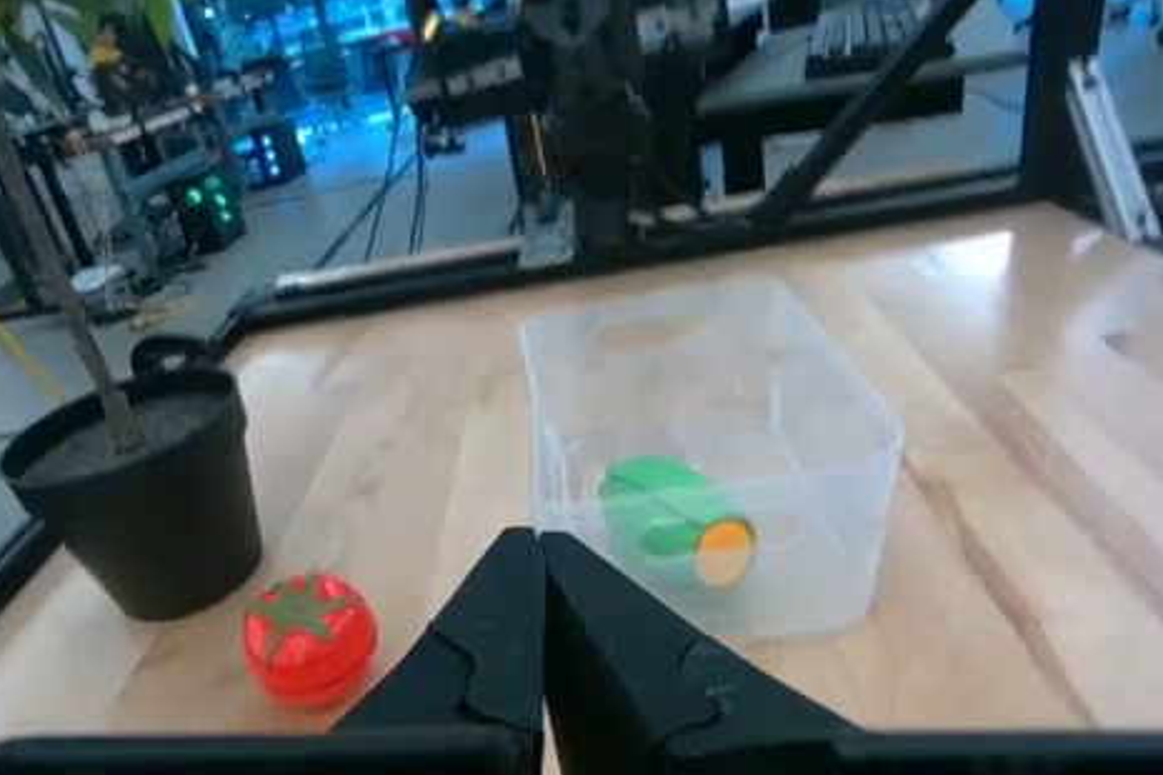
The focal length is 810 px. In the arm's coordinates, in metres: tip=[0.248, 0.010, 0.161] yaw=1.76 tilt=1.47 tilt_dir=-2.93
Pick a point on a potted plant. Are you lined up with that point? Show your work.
Potted plant: at (123, 466)
Going straight down, the gripper lands: below the picture
Gap right in the picture ≈ -0.182 m
Gap up in the picture ≈ 0.222 m
Picture right, in the arm's axes = (cos(yaw), sin(yaw)) = (cos(1.76), sin(1.76)) = (-0.188, 0.982)
Picture up, in the arm's axes = (-sin(yaw), cos(yaw)) = (-0.982, -0.188)
Move = gap right × picture right + gap up × picture up = -0.182 × (-0.188, 0.982) + 0.222 × (-0.982, -0.188) = (-0.184, -0.220) m
New position = tip + move = (0.248, 0.010) + (-0.184, -0.220) = (0.064, -0.210) m
Length of the move = √((-0.184)² + (-0.220)²) = 0.287 m
Lined up (within 0.02 m)? 0.287 ≥ 0.02, so no
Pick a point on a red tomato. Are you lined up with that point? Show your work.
Red tomato: at (311, 621)
Going straight down, the gripper lands: below the picture
Gap right in the picture ≈ -0.104 m
Gap up in the picture ≈ 0.169 m
Picture right, in the arm's axes = (cos(yaw), sin(yaw)) = (cos(1.76), sin(1.76)) = (-0.188, 0.982)
Picture up, in the arm's axes = (-sin(yaw), cos(yaw)) = (-0.982, -0.188)
Move = gap right × picture right + gap up × picture up = -0.104 × (-0.188, 0.982) + 0.169 × (-0.982, -0.188) = (-0.146, -0.134) m
New position = tip + move = (0.248, 0.010) + (-0.146, -0.134) = (0.102, -0.124) m
Length of the move = √((-0.146)² + (-0.134)²) = 0.198 m
Lined up (within 0.02 m)? 0.198 ≥ 0.02, so no
